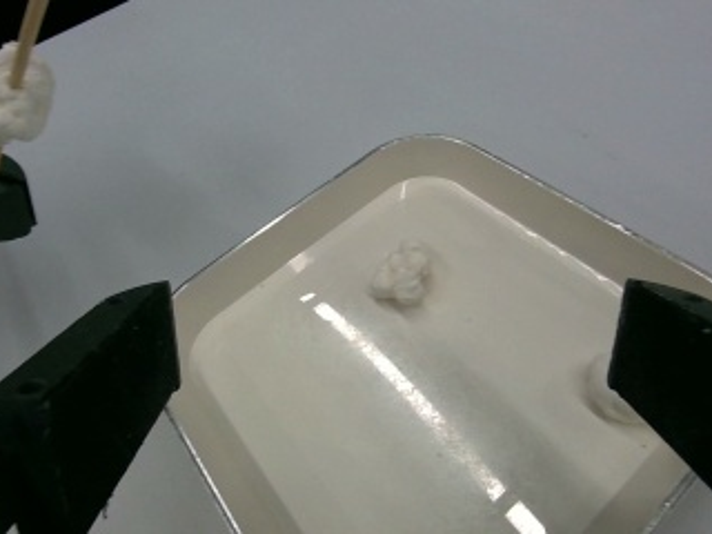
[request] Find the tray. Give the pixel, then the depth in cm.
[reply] (268, 236), 19.0 centimeters
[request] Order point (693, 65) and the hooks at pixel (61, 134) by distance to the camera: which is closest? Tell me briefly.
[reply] I don't see any hooks in this image.
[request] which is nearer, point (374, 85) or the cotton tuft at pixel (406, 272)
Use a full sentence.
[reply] Of point (374, 85) and the cotton tuft at pixel (406, 272), the shallower in depth is the cotton tuft at pixel (406, 272).
